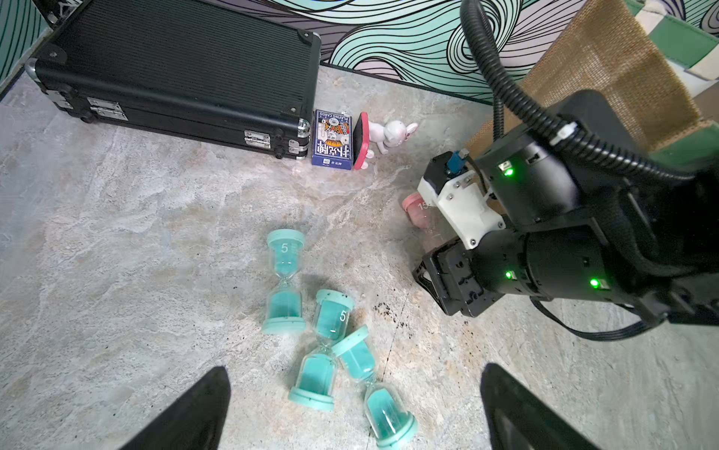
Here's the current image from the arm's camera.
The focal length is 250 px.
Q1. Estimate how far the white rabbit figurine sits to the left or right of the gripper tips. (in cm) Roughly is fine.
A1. right 6

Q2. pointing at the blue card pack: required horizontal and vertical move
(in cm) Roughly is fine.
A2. left 3 and up 5

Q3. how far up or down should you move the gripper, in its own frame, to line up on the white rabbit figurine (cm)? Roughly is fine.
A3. up 3

